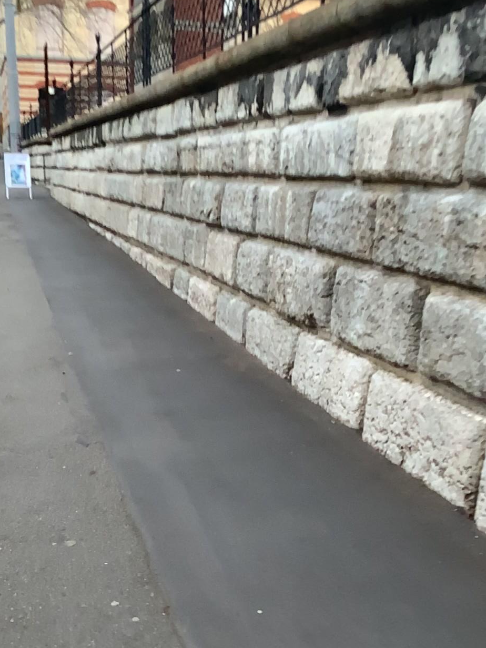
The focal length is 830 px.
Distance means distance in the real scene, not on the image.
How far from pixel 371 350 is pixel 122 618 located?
226 cm

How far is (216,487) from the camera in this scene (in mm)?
3733

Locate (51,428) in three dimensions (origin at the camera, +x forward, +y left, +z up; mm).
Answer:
(4439, 1027, -561)

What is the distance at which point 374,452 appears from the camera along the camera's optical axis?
4.26m

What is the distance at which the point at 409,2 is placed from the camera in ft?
13.3

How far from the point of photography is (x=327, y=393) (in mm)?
4930

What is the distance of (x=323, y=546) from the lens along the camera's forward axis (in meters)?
3.19

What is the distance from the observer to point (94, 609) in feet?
8.96

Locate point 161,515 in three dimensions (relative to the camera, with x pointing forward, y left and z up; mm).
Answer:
(3444, 337, -795)

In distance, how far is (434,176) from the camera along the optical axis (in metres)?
3.97

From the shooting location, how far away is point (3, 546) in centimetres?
316

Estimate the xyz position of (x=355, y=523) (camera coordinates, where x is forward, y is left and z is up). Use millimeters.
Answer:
(3402, -456, -813)

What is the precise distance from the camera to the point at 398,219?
4.27 m
